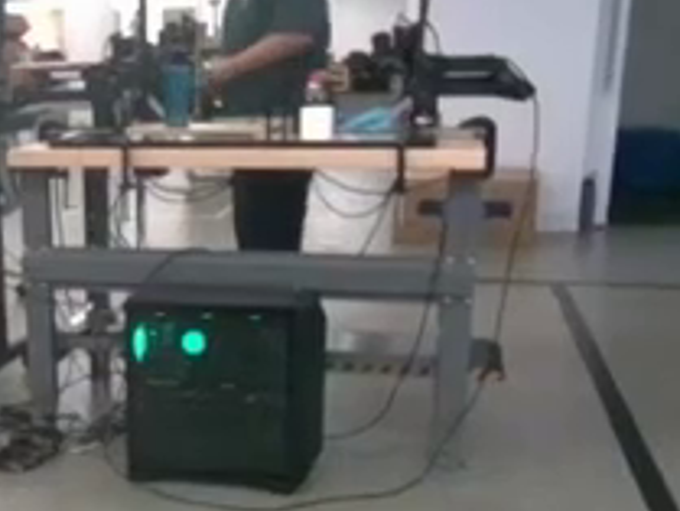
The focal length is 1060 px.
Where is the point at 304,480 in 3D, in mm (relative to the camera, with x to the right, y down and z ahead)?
(-96, 590, 2794)

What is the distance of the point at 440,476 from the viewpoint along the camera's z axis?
285.4cm

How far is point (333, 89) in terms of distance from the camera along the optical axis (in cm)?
306.4

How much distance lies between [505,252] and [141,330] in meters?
3.165

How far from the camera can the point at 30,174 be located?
2.979 metres

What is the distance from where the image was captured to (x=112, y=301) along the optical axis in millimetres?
3121

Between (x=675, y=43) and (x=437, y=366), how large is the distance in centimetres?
402.6

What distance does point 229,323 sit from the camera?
105.68 inches

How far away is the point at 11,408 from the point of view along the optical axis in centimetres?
312.4

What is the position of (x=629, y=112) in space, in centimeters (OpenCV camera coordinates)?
(152.9, -76.0, 645.1)

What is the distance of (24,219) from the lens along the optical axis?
300.8 centimetres

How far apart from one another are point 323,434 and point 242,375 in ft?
1.517

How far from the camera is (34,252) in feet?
9.626

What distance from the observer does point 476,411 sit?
3348mm

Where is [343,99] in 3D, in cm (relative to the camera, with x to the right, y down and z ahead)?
(-0.8, -41.6, 300.3)

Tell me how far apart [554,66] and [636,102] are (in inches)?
27.82
